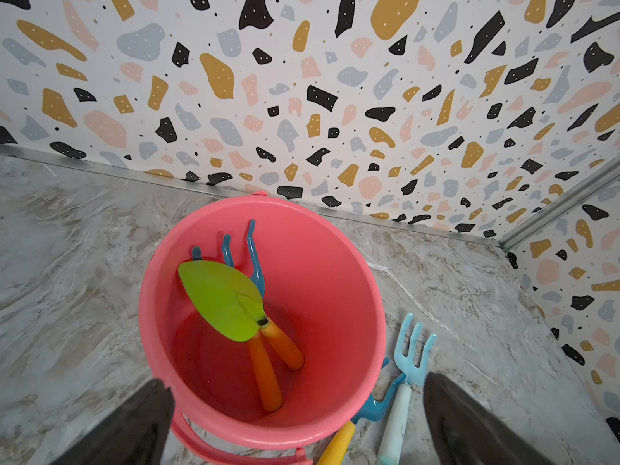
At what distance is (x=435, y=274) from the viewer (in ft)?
1.889

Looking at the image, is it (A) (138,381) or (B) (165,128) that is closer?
(A) (138,381)

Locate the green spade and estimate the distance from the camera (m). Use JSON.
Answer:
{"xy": [220, 297], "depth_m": 0.245}

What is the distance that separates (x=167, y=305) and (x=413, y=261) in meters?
0.494

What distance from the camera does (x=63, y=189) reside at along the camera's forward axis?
38.7 centimetres

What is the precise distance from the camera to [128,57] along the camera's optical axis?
35.0 cm

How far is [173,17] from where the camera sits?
12.82 inches

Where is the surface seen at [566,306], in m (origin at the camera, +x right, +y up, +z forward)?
(0.615, -0.167, 0.649)

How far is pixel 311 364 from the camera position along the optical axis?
32.7 cm

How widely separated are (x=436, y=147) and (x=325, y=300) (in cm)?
37.9

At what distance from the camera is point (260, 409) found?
0.310 meters

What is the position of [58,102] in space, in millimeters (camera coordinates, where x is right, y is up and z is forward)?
(-373, 181, 376)

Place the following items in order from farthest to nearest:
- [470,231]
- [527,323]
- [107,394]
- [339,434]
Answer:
[470,231] → [527,323] → [339,434] → [107,394]

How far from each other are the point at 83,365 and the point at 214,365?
0.470ft

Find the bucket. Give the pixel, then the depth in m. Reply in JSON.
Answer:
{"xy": [336, 258], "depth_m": 0.292}

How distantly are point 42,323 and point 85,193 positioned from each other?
19.6 cm

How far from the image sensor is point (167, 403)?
88 mm

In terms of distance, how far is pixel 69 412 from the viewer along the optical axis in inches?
9.92

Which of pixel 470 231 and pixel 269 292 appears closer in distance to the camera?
pixel 269 292
